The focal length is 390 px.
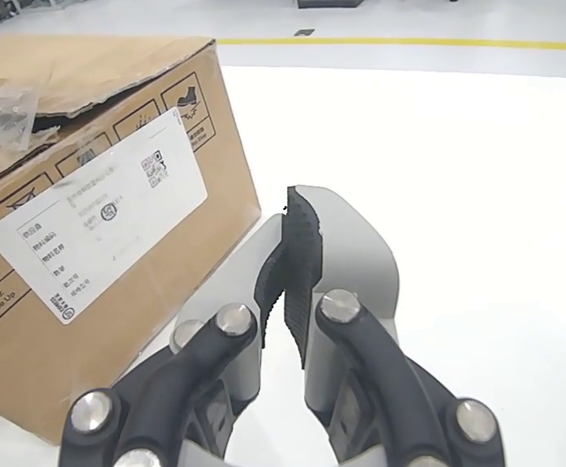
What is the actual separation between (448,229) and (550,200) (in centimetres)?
9.7

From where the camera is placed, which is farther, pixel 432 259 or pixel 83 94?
pixel 432 259

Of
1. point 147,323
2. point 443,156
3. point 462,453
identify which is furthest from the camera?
point 443,156

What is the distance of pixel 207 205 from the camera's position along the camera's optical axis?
302 millimetres

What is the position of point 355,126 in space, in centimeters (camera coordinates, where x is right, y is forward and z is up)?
(8.3, 45.9, 12.6)

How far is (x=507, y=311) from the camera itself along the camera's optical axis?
10.48 inches

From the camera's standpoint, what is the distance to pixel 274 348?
278mm

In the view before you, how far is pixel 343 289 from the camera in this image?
0.308 feet

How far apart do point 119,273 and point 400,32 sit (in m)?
2.465

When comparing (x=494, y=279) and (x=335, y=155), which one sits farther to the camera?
(x=335, y=155)

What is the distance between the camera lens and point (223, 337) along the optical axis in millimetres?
87

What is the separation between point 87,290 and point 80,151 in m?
0.083

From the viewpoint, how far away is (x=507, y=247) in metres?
0.302

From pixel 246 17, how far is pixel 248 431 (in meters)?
3.199

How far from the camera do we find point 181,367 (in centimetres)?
8.1

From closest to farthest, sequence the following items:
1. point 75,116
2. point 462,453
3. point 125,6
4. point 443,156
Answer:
1. point 462,453
2. point 75,116
3. point 443,156
4. point 125,6

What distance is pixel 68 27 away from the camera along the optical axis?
11.799 feet

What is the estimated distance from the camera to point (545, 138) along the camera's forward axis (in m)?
0.384

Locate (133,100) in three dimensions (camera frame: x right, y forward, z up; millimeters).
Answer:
(-88, 223, 76)

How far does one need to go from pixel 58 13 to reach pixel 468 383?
17.567ft

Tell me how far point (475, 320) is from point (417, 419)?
8.89 inches

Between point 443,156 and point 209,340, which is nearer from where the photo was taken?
point 209,340

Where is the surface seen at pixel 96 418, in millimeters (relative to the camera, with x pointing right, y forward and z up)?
(-35, 74, -35)
